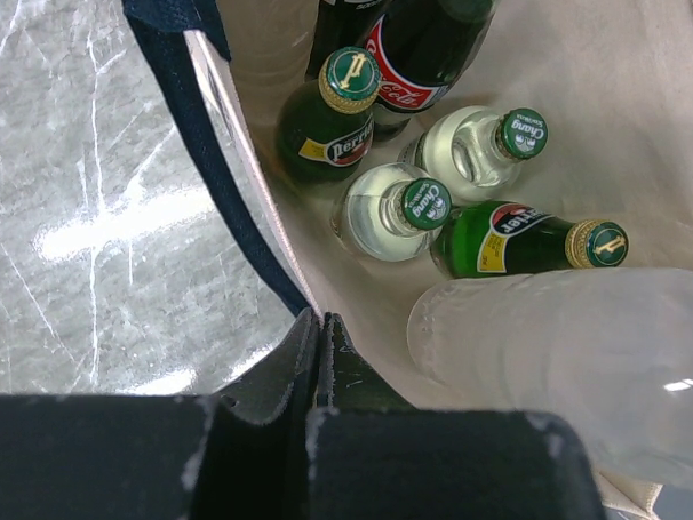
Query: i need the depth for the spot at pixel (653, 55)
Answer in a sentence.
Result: The spot at pixel (653, 55) sits about 0.205 m away.
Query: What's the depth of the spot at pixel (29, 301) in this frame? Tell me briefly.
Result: Approximately 0.355 m.
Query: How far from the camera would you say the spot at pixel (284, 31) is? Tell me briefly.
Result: 0.249 m or so.
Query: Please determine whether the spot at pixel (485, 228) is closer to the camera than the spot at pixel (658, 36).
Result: Nope.
